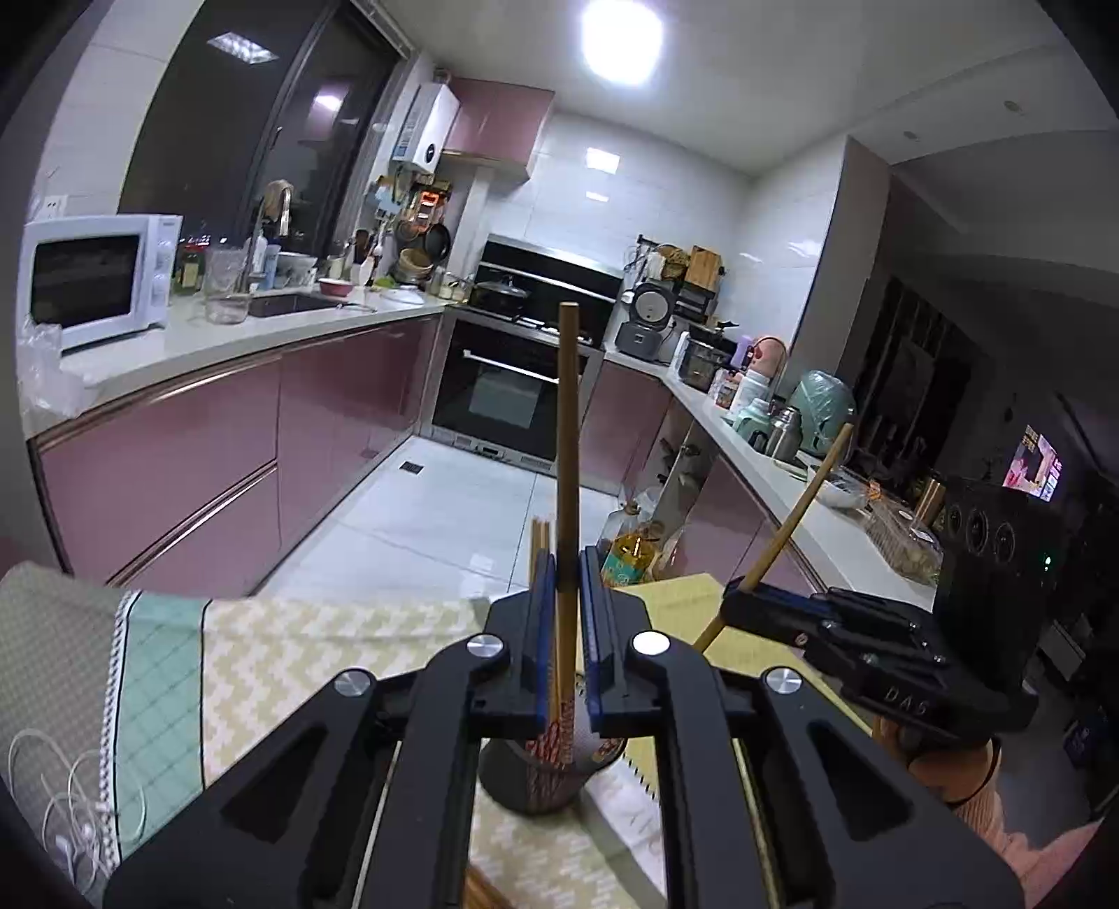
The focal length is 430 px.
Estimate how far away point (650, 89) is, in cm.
167.3
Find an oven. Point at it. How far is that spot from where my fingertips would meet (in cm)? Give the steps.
Where the fingertips would meet: at (562, 564), depth ~ 13.1 cm
Oven: at (491, 399), depth ~ 240.6 cm
Ahead = object depth - fingertip depth = 240.6 - 13.1 = 227.5 cm
Right of the fingertips ~ -40.7 cm
Down from the fingertips ~ -33.0 cm
Total distance = sqrt(ahead**2 + right**2 + down**2) = sqrt(227.5**2 + (-40.7)**2 + (-33.0)**2) = 233.5 cm
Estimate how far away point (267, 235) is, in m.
1.21
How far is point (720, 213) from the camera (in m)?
2.45
